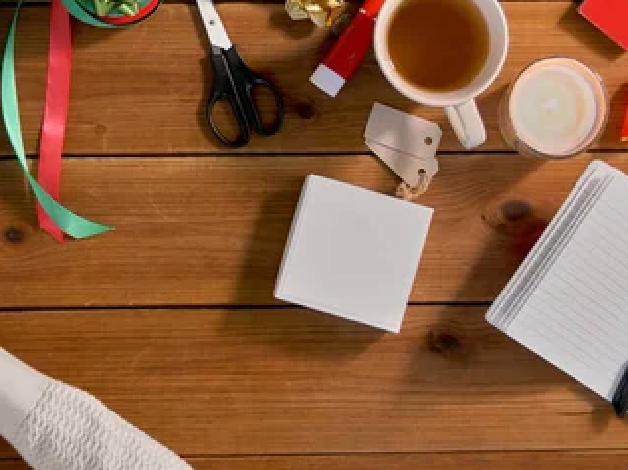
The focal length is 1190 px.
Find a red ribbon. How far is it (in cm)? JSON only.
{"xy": [62, 100], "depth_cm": 88.1}
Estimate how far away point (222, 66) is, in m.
0.88
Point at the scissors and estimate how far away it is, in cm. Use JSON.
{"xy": [230, 70], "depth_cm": 88.6}
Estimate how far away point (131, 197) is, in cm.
89.2
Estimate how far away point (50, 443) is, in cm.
81.8
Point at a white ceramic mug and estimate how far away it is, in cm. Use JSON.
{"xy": [486, 76], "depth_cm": 83.2}
